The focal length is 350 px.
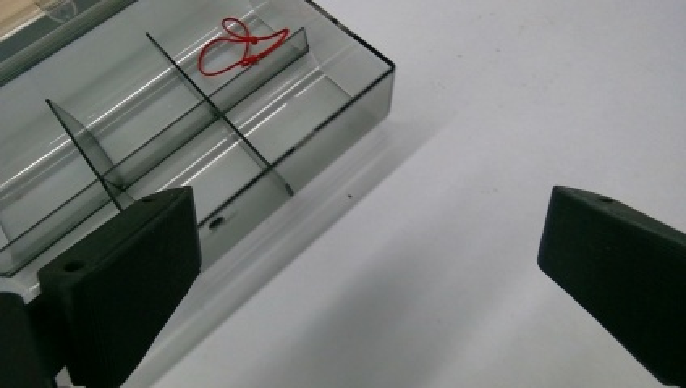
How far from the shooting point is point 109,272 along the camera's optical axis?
2.37 inches

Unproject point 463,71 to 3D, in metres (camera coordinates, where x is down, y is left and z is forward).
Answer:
(-0.067, -0.065, 0.190)

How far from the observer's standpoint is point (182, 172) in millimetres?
176

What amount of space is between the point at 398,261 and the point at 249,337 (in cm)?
7.2

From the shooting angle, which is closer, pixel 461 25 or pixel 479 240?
pixel 479 240

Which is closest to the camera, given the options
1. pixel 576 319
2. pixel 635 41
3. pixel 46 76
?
pixel 576 319

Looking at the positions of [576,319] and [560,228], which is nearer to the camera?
[560,228]

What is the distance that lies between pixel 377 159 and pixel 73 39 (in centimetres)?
15.3

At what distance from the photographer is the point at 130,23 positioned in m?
0.17

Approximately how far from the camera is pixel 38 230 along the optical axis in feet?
0.54

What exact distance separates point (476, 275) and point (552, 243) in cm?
6.7

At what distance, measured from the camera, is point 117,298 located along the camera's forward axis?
0.06m

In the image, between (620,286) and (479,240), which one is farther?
(479,240)

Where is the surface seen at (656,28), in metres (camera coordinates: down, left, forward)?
(-0.092, -0.172, 0.193)

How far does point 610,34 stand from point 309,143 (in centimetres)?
18.6

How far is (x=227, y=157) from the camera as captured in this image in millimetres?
178

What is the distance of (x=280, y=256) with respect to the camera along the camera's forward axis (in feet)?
0.53

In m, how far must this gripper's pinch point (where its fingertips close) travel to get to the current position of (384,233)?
0.05

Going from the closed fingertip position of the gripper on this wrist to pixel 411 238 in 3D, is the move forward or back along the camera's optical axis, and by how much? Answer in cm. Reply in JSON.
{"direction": "forward", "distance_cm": 4.6}

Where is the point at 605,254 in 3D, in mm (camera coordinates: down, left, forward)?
(13, -56, 74)

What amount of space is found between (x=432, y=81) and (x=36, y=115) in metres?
0.20

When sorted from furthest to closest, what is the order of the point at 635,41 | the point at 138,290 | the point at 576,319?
the point at 635,41 → the point at 576,319 → the point at 138,290

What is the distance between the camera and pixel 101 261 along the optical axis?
0.195 ft

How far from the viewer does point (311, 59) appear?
0.19m

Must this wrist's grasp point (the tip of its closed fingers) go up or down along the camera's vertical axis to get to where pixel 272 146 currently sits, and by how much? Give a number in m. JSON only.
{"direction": "up", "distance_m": 0.032}

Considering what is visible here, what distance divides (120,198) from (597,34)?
0.27 m

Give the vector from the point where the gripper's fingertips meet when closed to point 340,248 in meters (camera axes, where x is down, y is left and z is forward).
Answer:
(0.017, 0.011, 0.047)
